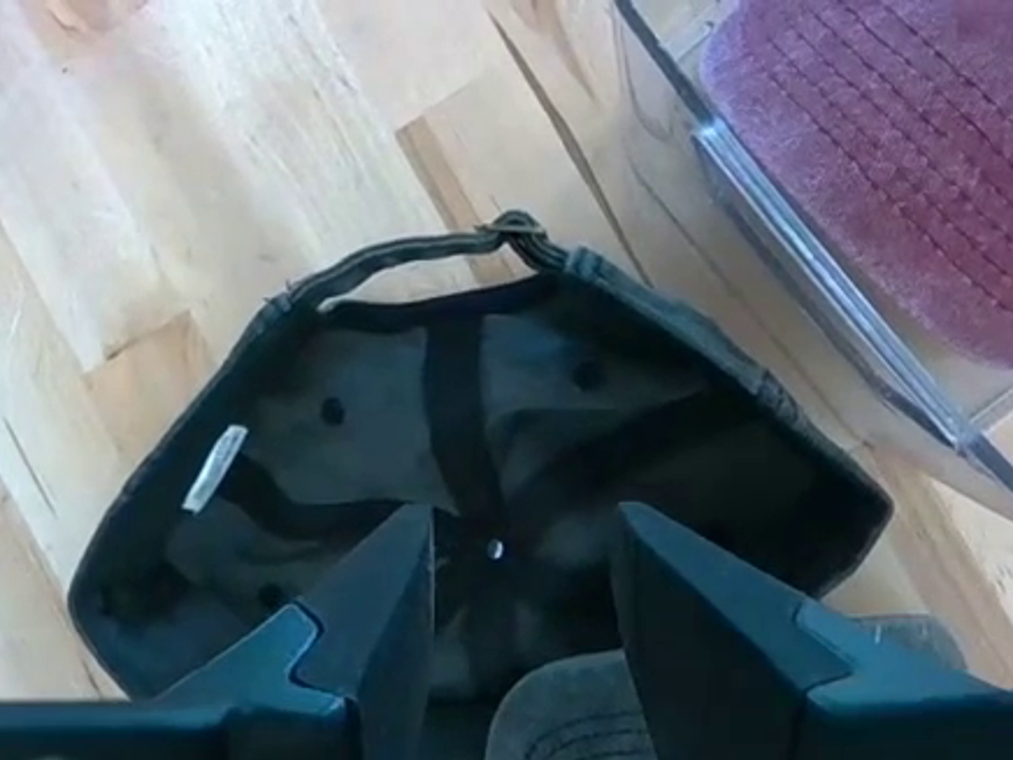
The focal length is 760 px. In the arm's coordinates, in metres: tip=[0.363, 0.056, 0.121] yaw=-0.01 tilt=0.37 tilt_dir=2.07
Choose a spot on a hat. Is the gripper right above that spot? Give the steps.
Hat: at (540, 398)
Going straight down, the gripper lands at: (576, 465)
Error right in the picture ≈ -0.011 m
Error up in the picture ≈ 0.021 m
Picture right, in the arm's axes = (cos(yaw), sin(yaw)) = (cos(-0.01), sin(-0.01)) = (1.000, -0.010)
Picture up, in the arm's axes = (-sin(yaw), cos(yaw)) = (0.010, 1.000)
Move = error right * picture right + error up * picture up = -0.011 * (1.000, -0.010) + 0.021 * (0.010, 1.000) = (-0.011, 0.021) m
New position = tip + move = (0.363, 0.056) + (-0.011, 0.021) = (0.352, 0.077) m
Distance to move = sqrt((-0.011)^2 + 0.021^2) = 0.024 m
Lined up (within 0.02 m)? 0.024 >= 0.02, so no
